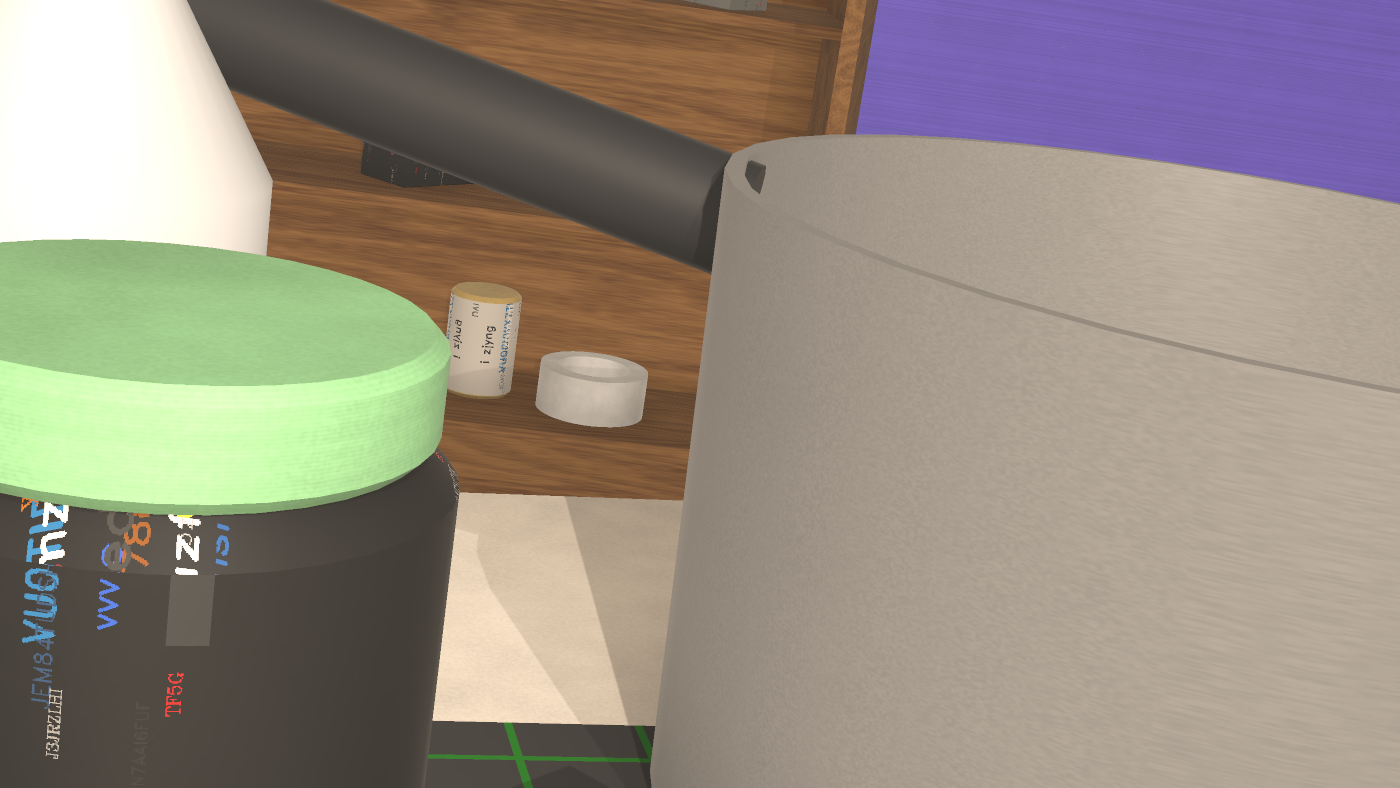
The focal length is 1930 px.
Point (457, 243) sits 210.8 cm from the camera.
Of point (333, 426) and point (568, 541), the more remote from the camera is point (568, 541).
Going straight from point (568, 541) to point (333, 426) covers 26.1 cm.
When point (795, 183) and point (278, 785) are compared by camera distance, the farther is point (795, 183).
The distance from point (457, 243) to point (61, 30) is 184.6 cm.
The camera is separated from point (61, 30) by 27.4 cm.
